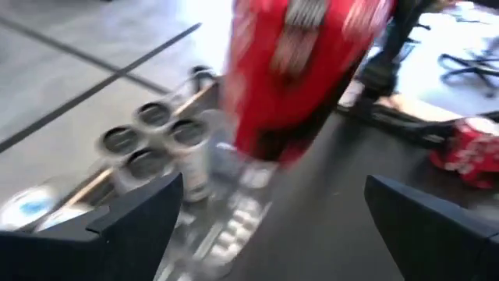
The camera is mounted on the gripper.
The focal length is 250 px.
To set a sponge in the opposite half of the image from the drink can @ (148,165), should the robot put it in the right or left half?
Right

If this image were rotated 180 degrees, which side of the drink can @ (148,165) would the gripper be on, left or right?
Left

